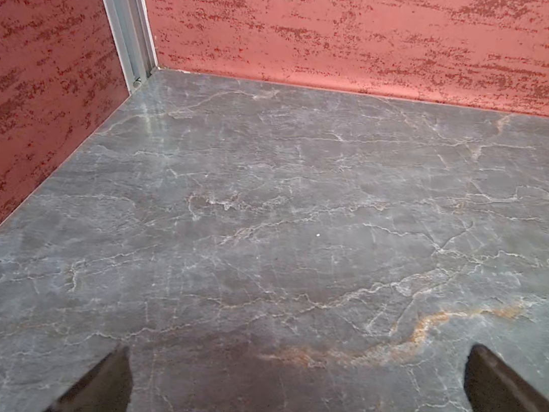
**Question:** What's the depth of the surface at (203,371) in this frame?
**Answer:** ~20.7 cm

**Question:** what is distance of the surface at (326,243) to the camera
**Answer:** ~26.4 cm

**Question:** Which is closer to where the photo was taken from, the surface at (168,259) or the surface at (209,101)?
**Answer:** the surface at (168,259)

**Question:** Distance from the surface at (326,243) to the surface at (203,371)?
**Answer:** ~11.6 cm

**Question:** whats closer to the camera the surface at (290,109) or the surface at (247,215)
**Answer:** the surface at (247,215)

